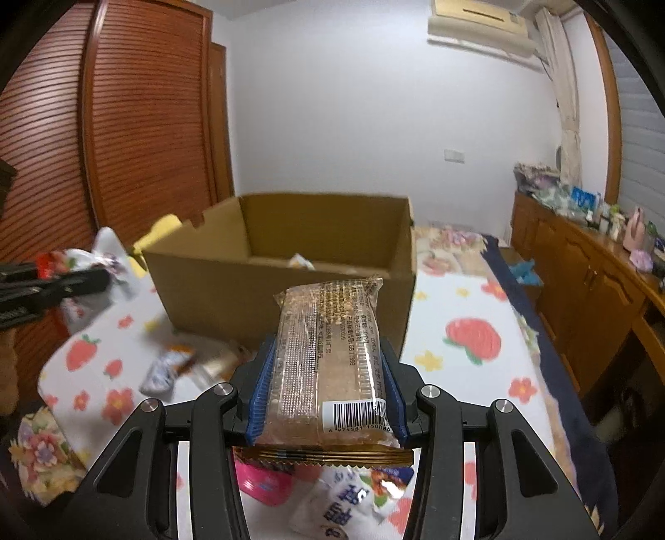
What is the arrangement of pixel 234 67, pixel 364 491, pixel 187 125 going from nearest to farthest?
pixel 364 491, pixel 187 125, pixel 234 67

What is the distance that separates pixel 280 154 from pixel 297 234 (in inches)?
74.51

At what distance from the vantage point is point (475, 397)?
0.202 metres

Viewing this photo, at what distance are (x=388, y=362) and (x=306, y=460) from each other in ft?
0.157

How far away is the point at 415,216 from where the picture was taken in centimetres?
201.3

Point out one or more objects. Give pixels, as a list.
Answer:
- clear-wrapped brown biscuit bar (328, 353)

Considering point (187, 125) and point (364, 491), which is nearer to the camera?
point (364, 491)

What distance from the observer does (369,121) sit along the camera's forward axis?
67.64 inches

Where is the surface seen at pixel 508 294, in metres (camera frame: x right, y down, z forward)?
(0.710, 0.077, 0.806)

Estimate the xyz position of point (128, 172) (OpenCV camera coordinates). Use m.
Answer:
(-0.757, -0.394, 0.705)

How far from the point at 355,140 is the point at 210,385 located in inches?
79.46

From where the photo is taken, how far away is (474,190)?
5.749 feet

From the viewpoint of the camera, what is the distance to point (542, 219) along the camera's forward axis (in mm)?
1223

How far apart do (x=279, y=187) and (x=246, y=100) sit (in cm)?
90.8

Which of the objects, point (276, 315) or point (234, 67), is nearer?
point (276, 315)

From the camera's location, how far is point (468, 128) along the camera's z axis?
151.9 cm

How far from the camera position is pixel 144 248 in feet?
0.837

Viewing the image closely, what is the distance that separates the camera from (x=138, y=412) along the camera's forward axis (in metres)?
0.056
